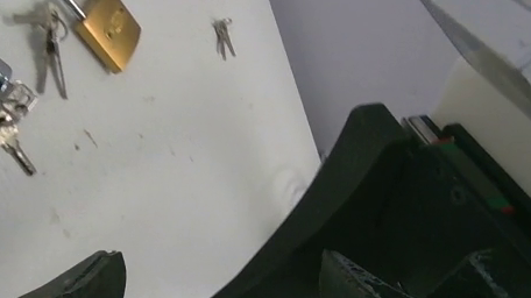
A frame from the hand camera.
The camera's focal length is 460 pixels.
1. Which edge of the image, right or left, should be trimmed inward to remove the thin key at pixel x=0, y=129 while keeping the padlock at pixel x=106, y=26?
left
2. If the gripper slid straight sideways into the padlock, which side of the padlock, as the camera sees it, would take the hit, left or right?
right
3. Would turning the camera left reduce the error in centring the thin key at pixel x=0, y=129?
yes
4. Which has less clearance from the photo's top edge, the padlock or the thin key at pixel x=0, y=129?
the padlock
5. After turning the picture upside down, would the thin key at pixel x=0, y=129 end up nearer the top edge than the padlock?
yes
